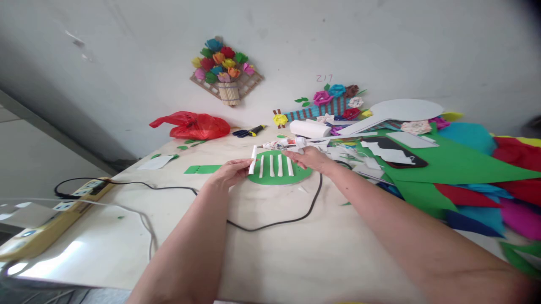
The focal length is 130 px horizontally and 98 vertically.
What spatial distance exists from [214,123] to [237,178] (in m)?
0.396

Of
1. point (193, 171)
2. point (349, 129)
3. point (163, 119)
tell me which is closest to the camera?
point (193, 171)

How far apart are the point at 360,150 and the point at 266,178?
0.989ft

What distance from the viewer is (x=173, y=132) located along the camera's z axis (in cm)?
62.7

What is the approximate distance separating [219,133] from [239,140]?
12.0cm

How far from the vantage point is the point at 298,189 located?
31.8 centimetres

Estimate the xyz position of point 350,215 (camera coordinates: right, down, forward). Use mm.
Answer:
(163, 167, 255)

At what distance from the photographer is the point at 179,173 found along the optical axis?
40.9 cm

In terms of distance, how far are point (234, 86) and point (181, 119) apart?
1.058 feet

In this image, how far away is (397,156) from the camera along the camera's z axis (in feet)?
1.130

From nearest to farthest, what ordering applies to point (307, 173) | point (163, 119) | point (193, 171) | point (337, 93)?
point (307, 173) < point (193, 171) < point (337, 93) < point (163, 119)

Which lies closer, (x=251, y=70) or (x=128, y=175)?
(x=128, y=175)

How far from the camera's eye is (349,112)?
589mm

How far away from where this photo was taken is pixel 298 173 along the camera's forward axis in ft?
1.182

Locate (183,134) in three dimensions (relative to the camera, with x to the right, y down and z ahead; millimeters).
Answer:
(-375, -99, 600)

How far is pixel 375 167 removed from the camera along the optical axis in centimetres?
33.6

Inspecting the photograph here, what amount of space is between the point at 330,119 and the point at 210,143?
551 mm

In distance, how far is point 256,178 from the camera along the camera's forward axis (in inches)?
13.93

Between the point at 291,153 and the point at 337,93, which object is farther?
the point at 337,93

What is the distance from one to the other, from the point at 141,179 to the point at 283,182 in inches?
17.05

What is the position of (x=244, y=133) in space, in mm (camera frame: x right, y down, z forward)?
(-103, -112, 639)

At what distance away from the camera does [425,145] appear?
0.373 meters

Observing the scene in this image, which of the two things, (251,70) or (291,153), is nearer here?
(291,153)
